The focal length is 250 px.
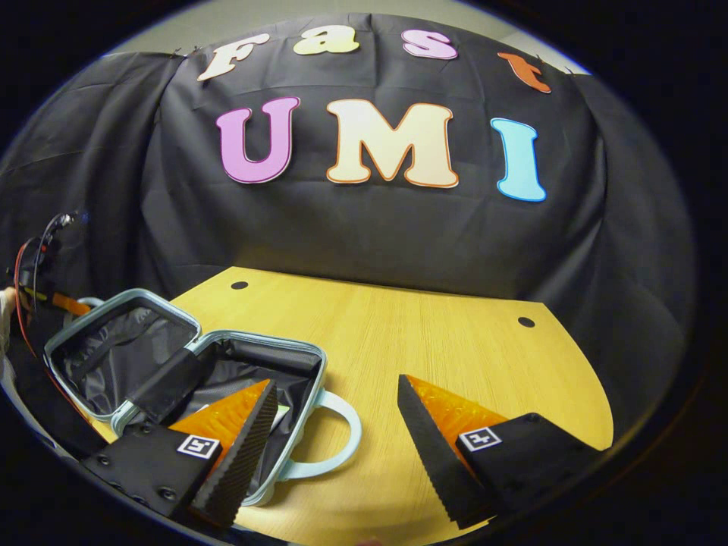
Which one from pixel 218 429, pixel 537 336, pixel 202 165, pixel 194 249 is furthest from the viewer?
pixel 194 249

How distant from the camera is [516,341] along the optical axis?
513 mm

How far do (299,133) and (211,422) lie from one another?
2.472 feet

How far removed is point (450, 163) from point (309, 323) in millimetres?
623

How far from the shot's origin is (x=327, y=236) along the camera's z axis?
2.338ft

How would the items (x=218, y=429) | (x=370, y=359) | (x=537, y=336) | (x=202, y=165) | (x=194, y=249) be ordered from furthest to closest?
(x=194, y=249) → (x=202, y=165) → (x=537, y=336) → (x=370, y=359) → (x=218, y=429)

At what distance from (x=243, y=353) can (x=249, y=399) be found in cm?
29.5

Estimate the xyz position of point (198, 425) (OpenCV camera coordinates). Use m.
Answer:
(-0.074, 0.081, 0.071)

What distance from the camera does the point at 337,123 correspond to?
0.573 m

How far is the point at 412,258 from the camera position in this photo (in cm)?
72.0

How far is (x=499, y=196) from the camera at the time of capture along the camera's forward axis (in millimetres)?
621

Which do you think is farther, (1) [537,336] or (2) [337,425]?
(1) [537,336]

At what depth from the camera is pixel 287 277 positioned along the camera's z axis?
777mm

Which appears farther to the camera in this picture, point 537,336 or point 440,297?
point 440,297

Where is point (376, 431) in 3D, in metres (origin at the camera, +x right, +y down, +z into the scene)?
(0.027, 0.261, 0.283)

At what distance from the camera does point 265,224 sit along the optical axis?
2.308 feet

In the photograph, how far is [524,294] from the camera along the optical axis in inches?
28.72

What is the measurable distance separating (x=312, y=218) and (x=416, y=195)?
0.314 metres

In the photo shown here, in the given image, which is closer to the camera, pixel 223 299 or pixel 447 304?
pixel 223 299

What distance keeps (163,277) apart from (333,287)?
80.4 cm

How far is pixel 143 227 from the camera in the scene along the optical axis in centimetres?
71.1

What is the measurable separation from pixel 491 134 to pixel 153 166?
123.0cm

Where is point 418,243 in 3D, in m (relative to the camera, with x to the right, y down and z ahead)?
(0.164, -0.100, 0.699)
